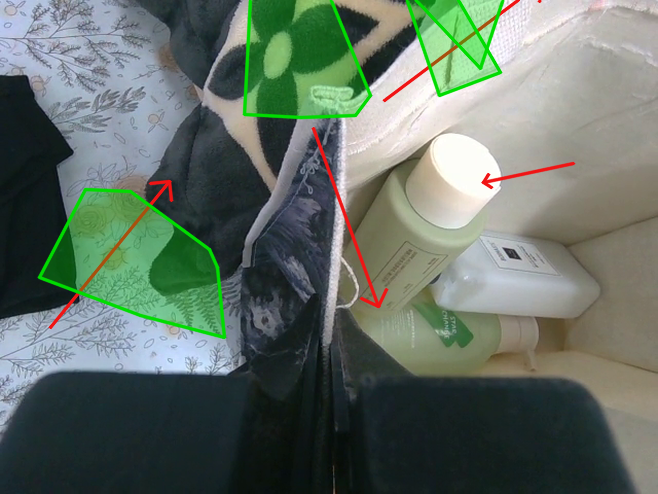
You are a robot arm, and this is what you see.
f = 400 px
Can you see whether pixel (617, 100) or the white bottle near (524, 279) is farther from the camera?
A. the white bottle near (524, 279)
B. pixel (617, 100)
A.

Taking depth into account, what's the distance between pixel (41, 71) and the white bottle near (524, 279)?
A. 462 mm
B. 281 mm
A.

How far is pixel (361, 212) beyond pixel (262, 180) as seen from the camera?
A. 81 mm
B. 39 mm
B.

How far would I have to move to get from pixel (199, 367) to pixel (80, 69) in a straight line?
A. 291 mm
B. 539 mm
A.

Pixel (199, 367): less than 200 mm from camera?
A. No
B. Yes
A.

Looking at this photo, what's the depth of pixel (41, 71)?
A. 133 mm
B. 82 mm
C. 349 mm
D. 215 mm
C.

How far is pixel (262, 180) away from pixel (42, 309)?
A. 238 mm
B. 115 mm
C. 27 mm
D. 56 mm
A.

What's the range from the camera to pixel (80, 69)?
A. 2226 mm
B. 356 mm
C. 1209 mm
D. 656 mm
B.

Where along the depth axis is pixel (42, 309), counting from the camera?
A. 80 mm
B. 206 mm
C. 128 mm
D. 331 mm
D.

